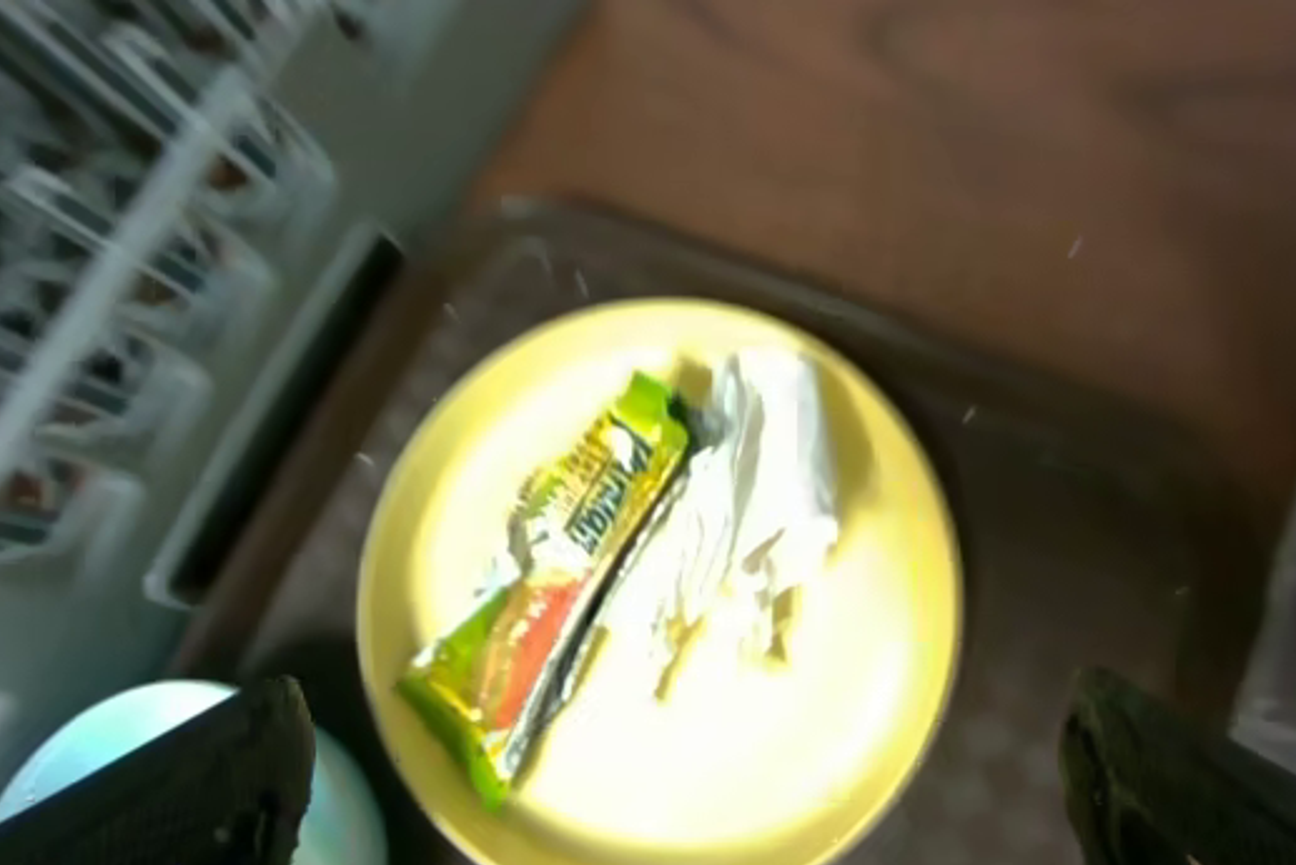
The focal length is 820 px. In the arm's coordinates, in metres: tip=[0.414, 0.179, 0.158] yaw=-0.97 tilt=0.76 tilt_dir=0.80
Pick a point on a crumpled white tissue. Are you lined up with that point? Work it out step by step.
Crumpled white tissue: at (750, 502)
Going straight down, the gripper lands at: (766, 726)
Error right in the picture ≈ -0.001 m
Error up in the picture ≈ 0.062 m
Picture right, in the arm's axes = (cos(yaw), sin(yaw)) = (cos(-0.97), sin(-0.97)) = (0.565, -0.825)
Picture up, in the arm's axes = (-sin(yaw), cos(yaw)) = (0.825, 0.565)
Move = error right * picture right + error up * picture up = -0.001 * (0.565, -0.825) + 0.062 * (0.825, 0.565) = (0.051, 0.036) m
Goal = tip + move = (0.414, 0.179) + (0.051, 0.036) = (0.465, 0.215) m
Distance to move = sqrt(0.051^2 + 0.036^2) = 0.062 m
Lined up (within 0.02 m)? 0.062 >= 0.02, so no
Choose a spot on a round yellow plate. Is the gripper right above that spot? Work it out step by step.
Round yellow plate: at (703, 750)
Going straight down, the gripper lands at: (766, 726)
Error right in the picture ≈ -0.020 m
Error up in the picture ≈ -0.007 m
Picture right, in the arm's axes = (cos(yaw), sin(yaw)) = (cos(-0.97), sin(-0.97)) = (0.565, -0.825)
Picture up, in the arm's axes = (-sin(yaw), cos(yaw)) = (0.825, 0.565)
Move = error right * picture right + error up * picture up = -0.020 * (0.565, -0.825) + (-0.007) * (0.825, 0.565) = (-0.017, 0.013) m
Goal = tip + move = (0.414, 0.179) + (-0.017, 0.013) = (0.397, 0.192) m
Distance to move = sqrt((-0.017)^2 + 0.013^2) = 0.021 m
Lined up (within 0.02 m)? 0.021 >= 0.02, so no
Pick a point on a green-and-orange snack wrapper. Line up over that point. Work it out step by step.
Green-and-orange snack wrapper: at (552, 565)
Going straight down, the gripper lands at: (766, 726)
Error right in the picture ≈ -0.064 m
Error up in the picture ≈ 0.048 m
Picture right, in the arm's axes = (cos(yaw), sin(yaw)) = (cos(-0.97), sin(-0.97)) = (0.565, -0.825)
Picture up, in the arm's axes = (-sin(yaw), cos(yaw)) = (0.825, 0.565)
Move = error right * picture right + error up * picture up = -0.064 * (0.565, -0.825) + 0.048 * (0.825, 0.565) = (0.003, 0.080) m
Goal = tip + move = (0.414, 0.179) + (0.003, 0.080) = (0.417, 0.259) m
Distance to move = sqrt(0.003^2 + 0.080^2) = 0.080 m
Lined up before moving (within 0.02 m)? 0.080 >= 0.02, so no
